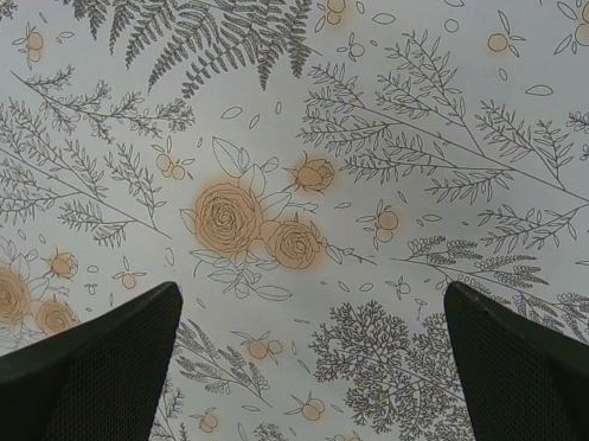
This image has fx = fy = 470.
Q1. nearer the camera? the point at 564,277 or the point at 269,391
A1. the point at 564,277

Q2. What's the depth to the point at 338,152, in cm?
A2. 23.9 cm

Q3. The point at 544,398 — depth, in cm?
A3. 8.2 cm

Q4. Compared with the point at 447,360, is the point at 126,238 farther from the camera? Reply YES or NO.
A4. YES

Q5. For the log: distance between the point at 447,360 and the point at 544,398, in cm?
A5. 16.8 cm

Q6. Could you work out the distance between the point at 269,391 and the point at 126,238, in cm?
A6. 12.4 cm

